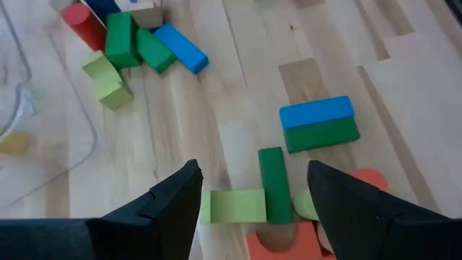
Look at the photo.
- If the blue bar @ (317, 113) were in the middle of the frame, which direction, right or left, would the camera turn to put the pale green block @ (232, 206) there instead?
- left
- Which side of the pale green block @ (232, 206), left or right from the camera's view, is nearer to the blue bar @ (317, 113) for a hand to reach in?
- right
